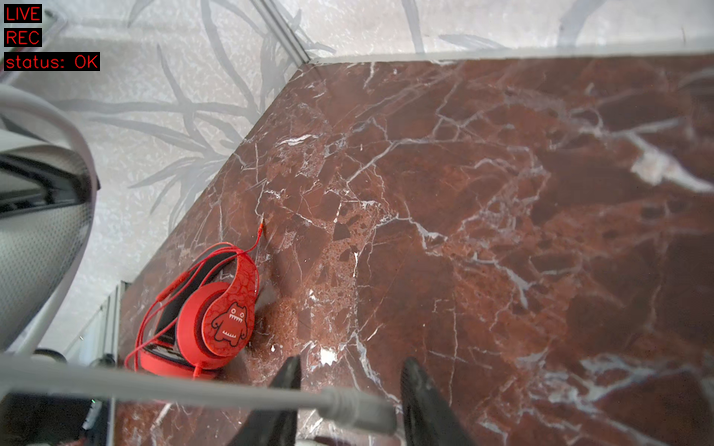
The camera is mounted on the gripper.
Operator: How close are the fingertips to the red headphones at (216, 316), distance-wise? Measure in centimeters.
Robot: 22.2
